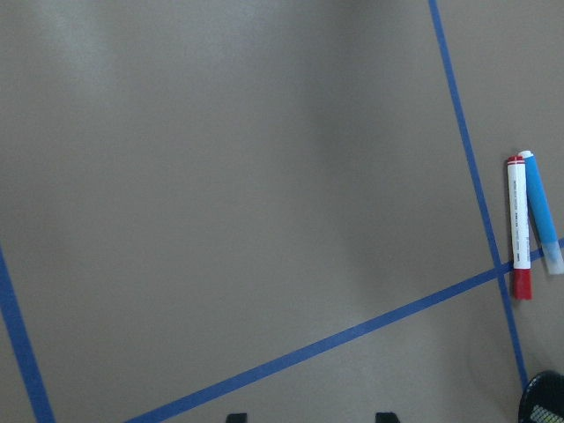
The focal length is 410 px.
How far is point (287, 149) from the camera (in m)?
0.327
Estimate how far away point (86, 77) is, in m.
0.275
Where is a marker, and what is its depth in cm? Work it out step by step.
Location: (535, 191)
Opposite edges: (524, 151), (558, 273)
Apparent span = sqrt((558 - 524)^2 + (273 - 151)^2) = 127 px
True span ≈ 13.2 cm
Distance = focal length * true span / apparent span = 410 * 13.2 / 127 = 42.6 cm
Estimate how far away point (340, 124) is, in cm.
34.5
